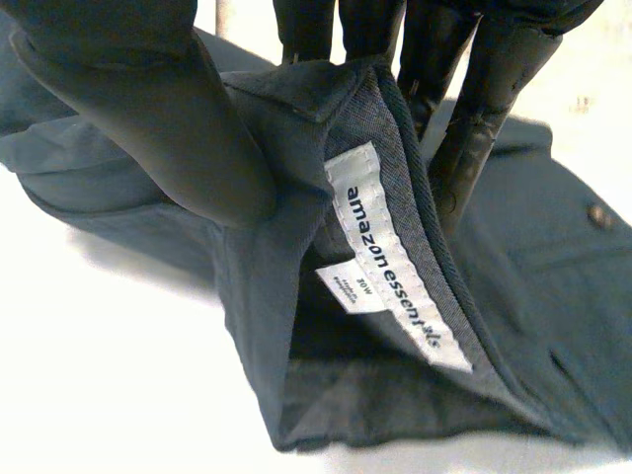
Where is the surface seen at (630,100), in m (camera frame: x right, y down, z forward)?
(0.449, -0.189, 0.545)

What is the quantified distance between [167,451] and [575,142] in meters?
0.68

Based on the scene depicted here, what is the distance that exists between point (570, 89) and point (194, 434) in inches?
26.27

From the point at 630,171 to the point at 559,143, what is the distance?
0.10 m

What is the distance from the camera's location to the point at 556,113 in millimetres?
602

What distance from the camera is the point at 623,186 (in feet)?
1.70

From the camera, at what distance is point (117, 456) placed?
0.25 metres

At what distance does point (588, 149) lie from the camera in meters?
0.59

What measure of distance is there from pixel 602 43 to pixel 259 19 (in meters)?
0.64

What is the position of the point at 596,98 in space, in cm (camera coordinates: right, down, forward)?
(41.8, -19.9, 56.6)

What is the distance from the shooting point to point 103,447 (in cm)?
25.5

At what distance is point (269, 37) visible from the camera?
0.85 m

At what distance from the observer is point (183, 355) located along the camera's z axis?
0.993 feet

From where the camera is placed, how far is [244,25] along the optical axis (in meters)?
0.88

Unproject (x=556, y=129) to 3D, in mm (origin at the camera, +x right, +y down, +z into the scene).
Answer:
(386, -164, 610)

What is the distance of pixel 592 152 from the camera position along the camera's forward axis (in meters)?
0.58
